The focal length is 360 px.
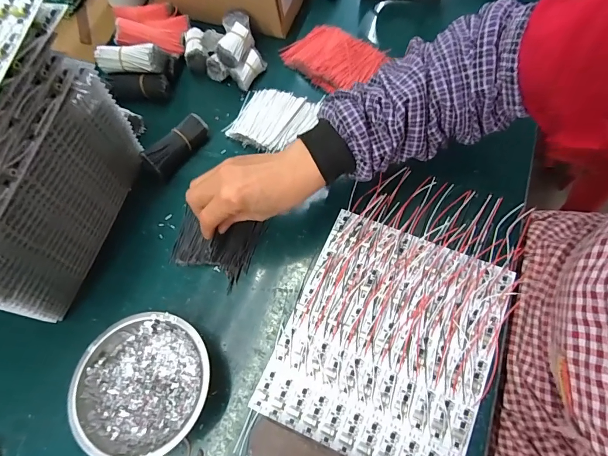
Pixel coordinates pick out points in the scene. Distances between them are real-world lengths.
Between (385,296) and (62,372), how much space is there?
0.35 metres

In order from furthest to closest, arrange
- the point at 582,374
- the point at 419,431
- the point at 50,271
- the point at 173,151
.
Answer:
the point at 173,151 → the point at 50,271 → the point at 419,431 → the point at 582,374

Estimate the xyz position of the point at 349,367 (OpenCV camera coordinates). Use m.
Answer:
(0.045, 0.139, 0.352)

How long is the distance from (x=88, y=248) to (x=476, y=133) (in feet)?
1.44

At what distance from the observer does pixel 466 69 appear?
0.33m

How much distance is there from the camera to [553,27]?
270 millimetres

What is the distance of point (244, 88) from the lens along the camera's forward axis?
0.51 meters

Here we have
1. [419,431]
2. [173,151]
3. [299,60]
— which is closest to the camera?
[419,431]

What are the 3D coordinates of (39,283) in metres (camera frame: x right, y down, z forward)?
(-0.261, 0.055, 0.361)

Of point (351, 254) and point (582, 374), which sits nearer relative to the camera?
point (582, 374)

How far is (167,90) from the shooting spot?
1.699 feet

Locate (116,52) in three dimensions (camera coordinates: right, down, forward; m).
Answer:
(-0.251, -0.235, 0.499)

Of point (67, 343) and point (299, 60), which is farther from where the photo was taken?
point (299, 60)

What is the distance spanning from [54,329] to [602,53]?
0.54 m

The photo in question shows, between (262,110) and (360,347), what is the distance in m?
0.33

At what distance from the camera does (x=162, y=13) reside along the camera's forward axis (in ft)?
1.85

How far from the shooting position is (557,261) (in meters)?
0.42

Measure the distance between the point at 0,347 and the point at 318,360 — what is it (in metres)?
0.34

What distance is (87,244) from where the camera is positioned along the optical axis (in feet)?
1.36

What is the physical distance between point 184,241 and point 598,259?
389 mm

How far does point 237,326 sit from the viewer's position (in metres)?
0.38

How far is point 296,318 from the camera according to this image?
0.38m

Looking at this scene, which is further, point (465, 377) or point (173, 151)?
point (173, 151)
